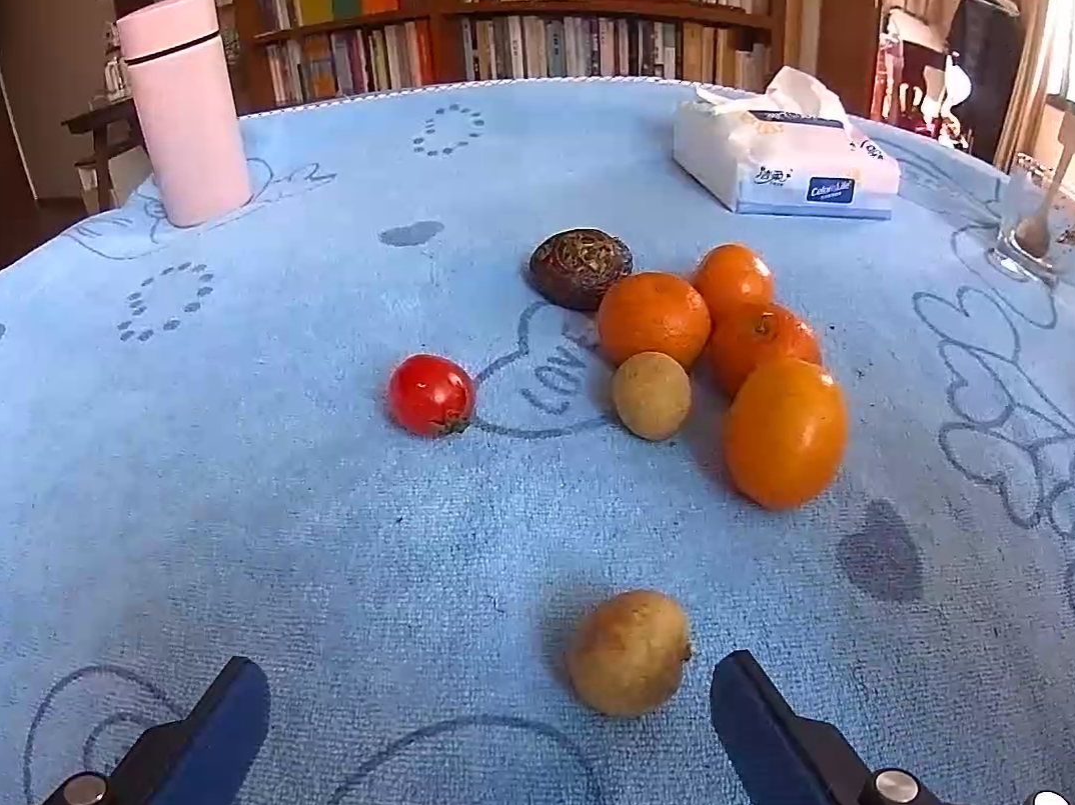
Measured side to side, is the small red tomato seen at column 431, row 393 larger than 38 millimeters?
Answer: no
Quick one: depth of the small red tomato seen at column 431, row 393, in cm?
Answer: 18.3 centimeters
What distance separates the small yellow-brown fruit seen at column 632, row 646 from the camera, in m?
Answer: 0.120 meters
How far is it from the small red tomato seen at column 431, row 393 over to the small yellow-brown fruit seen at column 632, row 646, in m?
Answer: 0.099 meters
